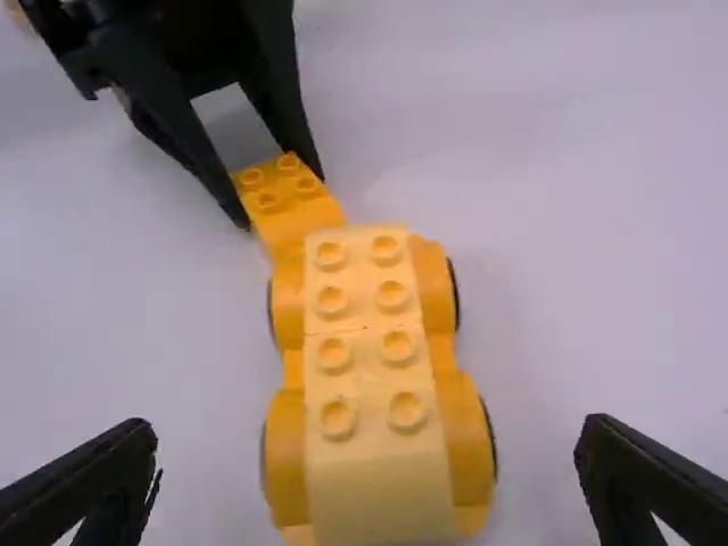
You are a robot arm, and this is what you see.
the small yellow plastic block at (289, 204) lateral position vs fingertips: left 31 millimetres
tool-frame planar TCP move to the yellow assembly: right 3 millimetres, down 6 millimetres
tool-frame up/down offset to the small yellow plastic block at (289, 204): up 22 millimetres
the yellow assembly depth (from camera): 100 millimetres
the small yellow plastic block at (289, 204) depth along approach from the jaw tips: 101 millimetres
